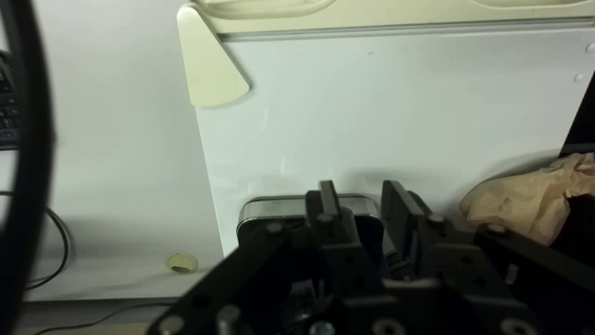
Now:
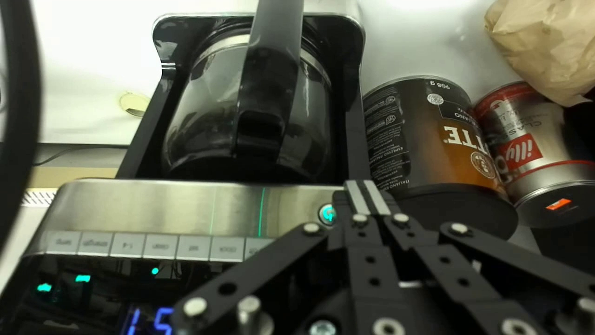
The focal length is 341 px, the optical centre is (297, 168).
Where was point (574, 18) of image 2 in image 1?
[516, 214]
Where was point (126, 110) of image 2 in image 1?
[171, 268]
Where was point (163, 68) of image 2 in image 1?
hidden
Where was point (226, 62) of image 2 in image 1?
hidden
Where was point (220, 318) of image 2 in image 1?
on the gripper
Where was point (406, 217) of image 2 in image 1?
on the gripper
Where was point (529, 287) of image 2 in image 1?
on the gripper
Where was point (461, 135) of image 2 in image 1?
hidden
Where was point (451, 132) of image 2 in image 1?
hidden
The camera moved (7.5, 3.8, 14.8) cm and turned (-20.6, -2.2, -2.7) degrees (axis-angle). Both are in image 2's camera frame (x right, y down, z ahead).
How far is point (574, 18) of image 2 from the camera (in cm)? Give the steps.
Same point in image 1: (516, 214)
Lens distortion: small
With the camera's turn undone = (516, 214) rotated by (20.6, 2.2, 2.7) degrees = (538, 101)
Shift in y = 101 - 18 = 83 px
Pixels from centre = 101 - 168 = -67 px
Depth = (focal length * move down - pixels from centre * move ahead) / shift = (341 * 3.8 - (-67) * 14.8) / 83 = (1295.8 - (-991.6)) / 83 = 2287.4 / 83 = 27.6 cm
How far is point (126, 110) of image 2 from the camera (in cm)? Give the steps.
Same point in image 1: (171, 268)
Lens distortion: small
With the camera's turn undone = (171, 268) rotated by (20.6, 2.2, 2.7) degrees = (188, 137)
Shift in x = 188 - 126 = 62 px
Pixels from centre = 188 - 297 = -109 px
Depth = (focal length * move right - pixels from centre * move ahead) / shift = (341 * 7.5 - (-109) * 14.8) / 62 = (2557.5 - (-1613.2)) / 62 = 4170.7 / 62 = 67.3 cm
